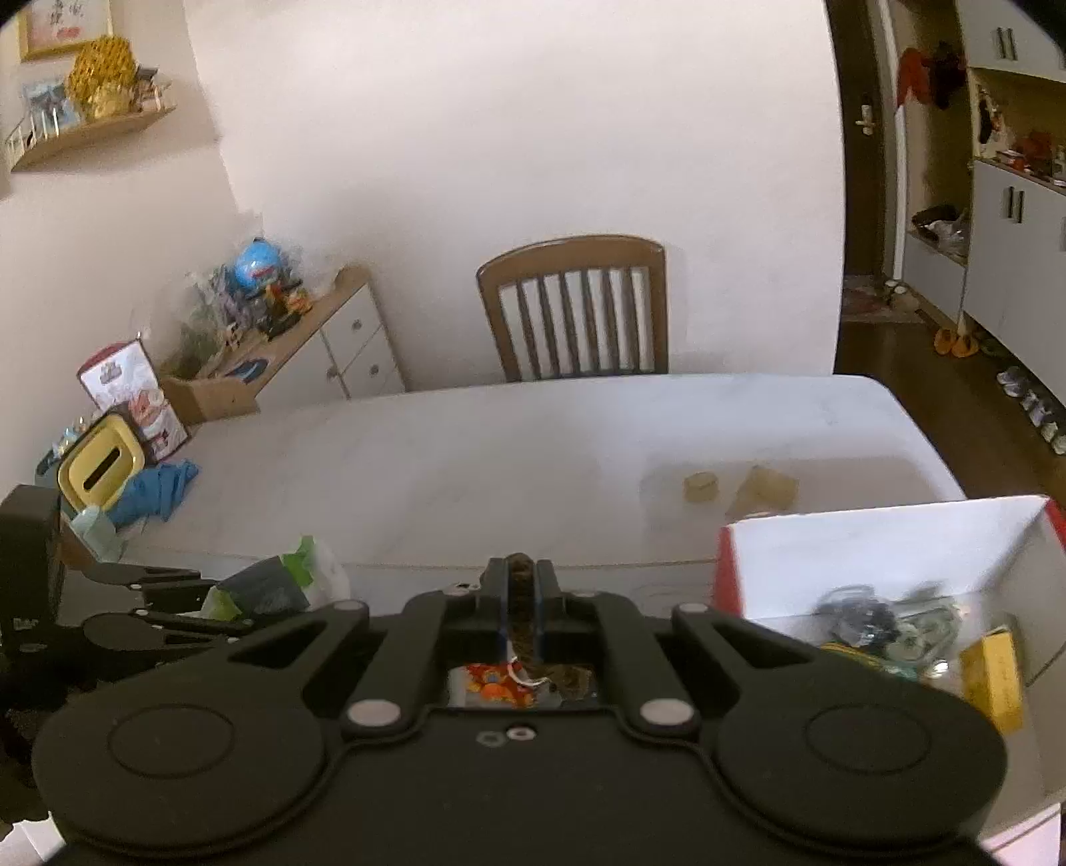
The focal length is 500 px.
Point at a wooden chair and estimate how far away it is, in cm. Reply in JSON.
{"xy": [577, 310], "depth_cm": 124.3}
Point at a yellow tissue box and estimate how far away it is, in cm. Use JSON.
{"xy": [99, 470], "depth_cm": 60.3}
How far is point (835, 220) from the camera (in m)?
0.991
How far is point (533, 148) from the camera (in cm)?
101.8
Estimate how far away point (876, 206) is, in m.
2.105
